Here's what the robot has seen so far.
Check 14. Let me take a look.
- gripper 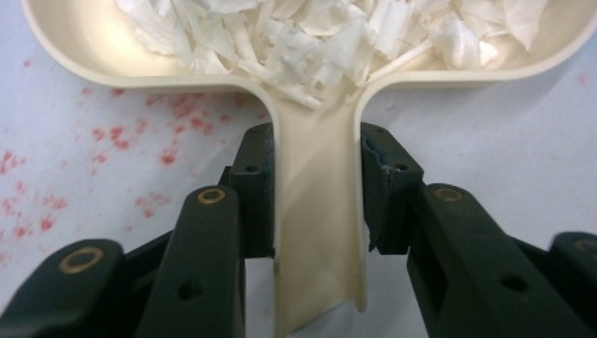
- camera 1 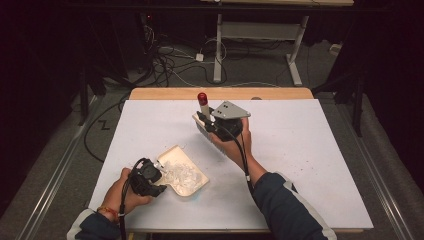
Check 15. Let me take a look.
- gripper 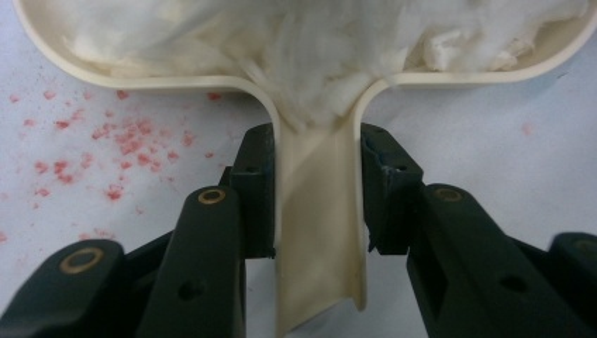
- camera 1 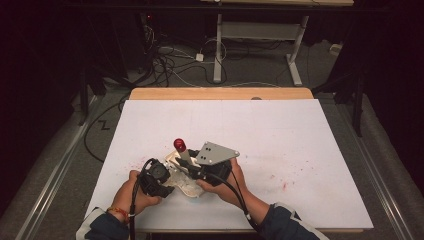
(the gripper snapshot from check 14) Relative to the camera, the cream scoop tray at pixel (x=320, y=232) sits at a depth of 10.0 centimeters.
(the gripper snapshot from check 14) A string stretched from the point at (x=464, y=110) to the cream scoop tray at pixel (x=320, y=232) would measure 6.7 centimeters.
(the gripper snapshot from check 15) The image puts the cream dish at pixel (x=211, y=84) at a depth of 8.9 centimeters.
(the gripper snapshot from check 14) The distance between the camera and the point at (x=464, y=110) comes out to 10.8 centimeters.
